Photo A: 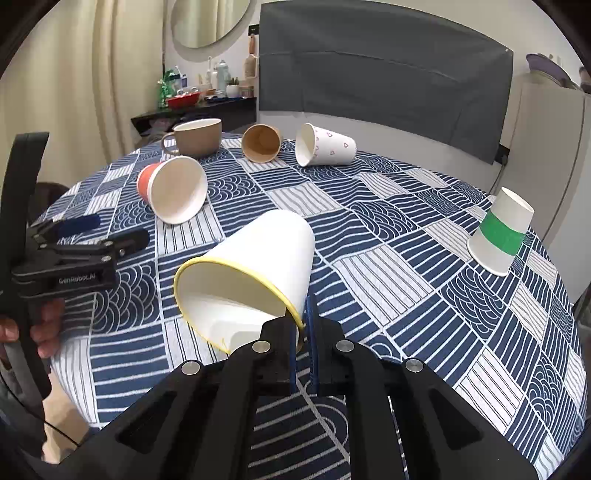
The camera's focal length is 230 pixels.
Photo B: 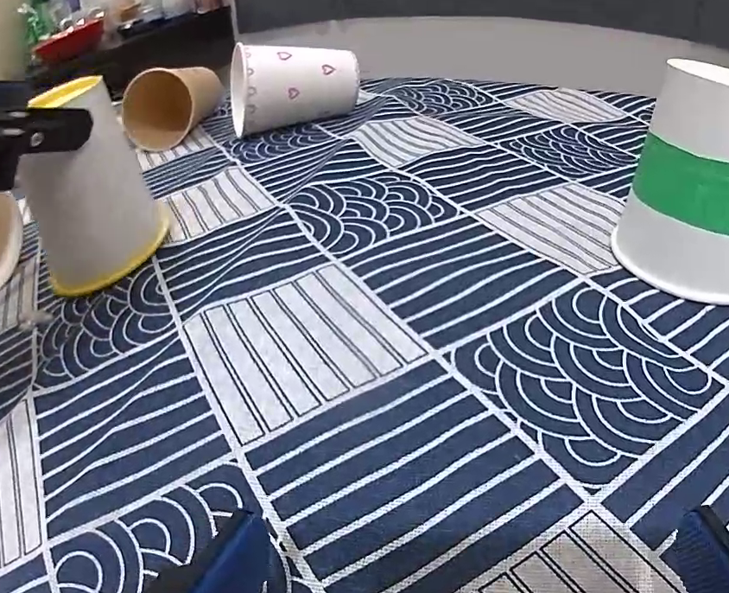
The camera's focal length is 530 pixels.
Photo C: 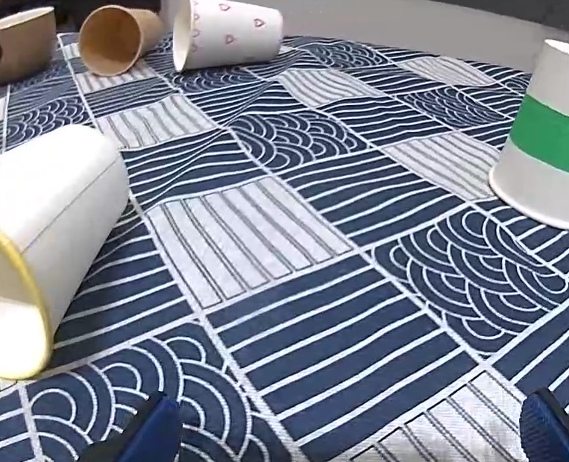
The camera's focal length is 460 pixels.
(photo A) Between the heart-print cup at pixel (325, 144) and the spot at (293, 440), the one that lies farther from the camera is the heart-print cup at pixel (325, 144).
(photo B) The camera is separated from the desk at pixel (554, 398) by 16.2 cm.
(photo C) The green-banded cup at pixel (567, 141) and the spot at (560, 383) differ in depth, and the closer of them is the spot at (560, 383).
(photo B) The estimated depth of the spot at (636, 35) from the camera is 79.3 cm.
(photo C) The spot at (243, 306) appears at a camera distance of 17.5 cm.
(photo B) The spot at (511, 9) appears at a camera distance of 85.8 cm.
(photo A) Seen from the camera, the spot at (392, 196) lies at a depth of 31.5 cm.
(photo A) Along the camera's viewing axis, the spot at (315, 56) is 73.7 cm out.
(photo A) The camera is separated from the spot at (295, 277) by 11.5 cm.
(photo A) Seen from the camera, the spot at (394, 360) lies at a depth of 13.4 cm.
